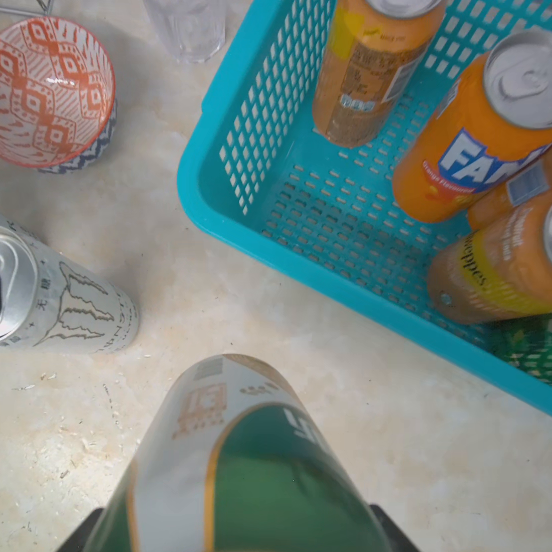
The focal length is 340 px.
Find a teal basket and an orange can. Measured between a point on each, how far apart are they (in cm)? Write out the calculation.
Teal basket: pixel (291, 197), depth ~ 29.8 cm
Orange can: pixel (502, 114), depth ~ 17.8 cm
Offset in the image plane ~ 9.2 cm
Depth offset = 29.8 - 17.8 = 12.0 cm
Distance = sqrt(offset in the image plane**2 + depth offset**2) = sqrt(9.2**2 + 12.0**2) = 15.1 cm
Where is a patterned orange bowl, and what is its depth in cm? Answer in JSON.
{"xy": [40, 97], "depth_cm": 29.5}
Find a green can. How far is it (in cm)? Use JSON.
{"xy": [238, 515], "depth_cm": 5.7}
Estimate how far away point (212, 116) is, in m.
0.201
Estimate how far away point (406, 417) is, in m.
0.282
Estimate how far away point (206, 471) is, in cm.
6.5
